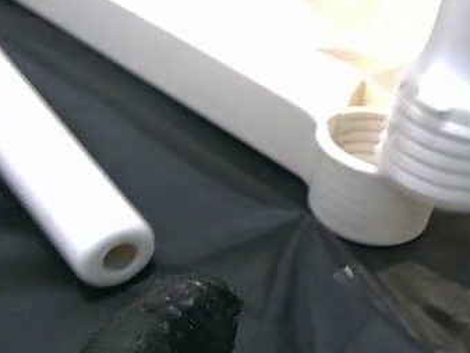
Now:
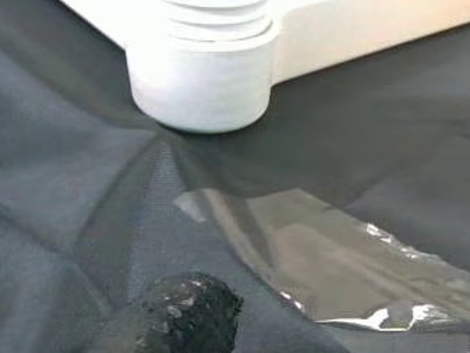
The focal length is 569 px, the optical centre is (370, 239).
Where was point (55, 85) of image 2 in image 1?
[204, 174]
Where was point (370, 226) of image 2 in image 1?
out of view
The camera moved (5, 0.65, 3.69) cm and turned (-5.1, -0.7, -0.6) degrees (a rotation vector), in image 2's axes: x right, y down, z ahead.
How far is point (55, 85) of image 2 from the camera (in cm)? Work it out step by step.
Match in image 1: (204, 174)
Lens distortion: small
Corrected for the turn = (204, 174) rotated by (5.1, 0.7, 0.6) degrees = (210, 121)
Parallax in x = 210 - 55 = 155 px
Pixels from centre = 210 - 370 = -160 px
Depth = (focal length · move right - pixels from centre · move ahead) / parallax = (569 · 5 - (-160) · 3.69) / 155 = (2845 - (-590.4)) / 155 = 3435.4 / 155 = 22.2 cm
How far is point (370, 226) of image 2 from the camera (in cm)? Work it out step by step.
Match in image 1: out of view, so can't triangulate
Estimated depth ≈ 19.7 cm
